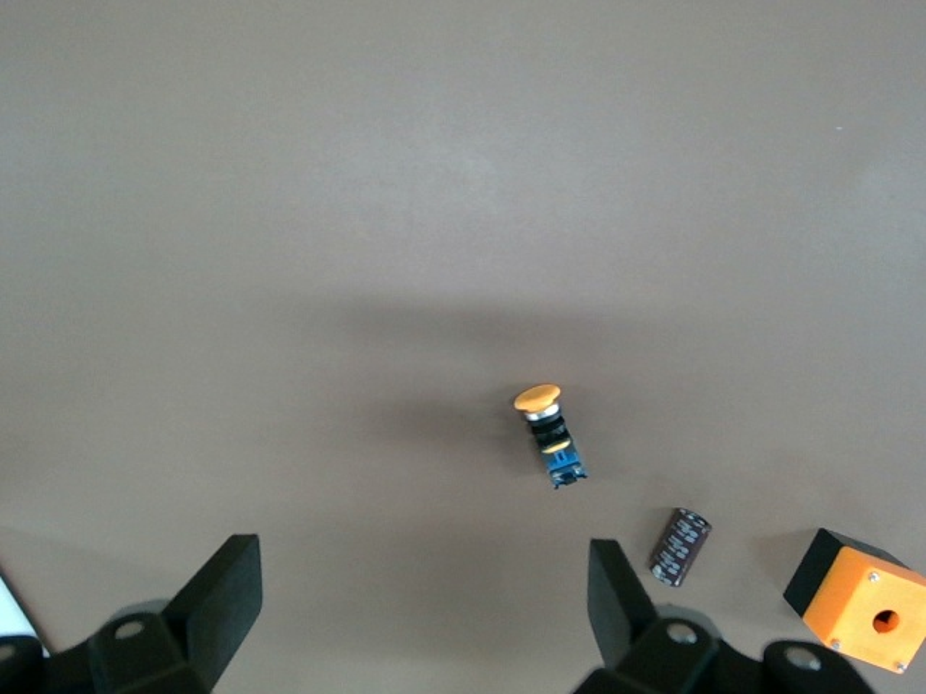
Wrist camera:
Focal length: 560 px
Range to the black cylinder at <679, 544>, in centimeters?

Estimated at 47.4 centimeters.

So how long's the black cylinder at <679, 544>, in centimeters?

It comes to about 6.5 centimeters.

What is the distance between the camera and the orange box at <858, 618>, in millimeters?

It's roughly 442 millimeters from the lens.

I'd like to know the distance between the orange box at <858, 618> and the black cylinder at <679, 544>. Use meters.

About 0.144 meters apart.

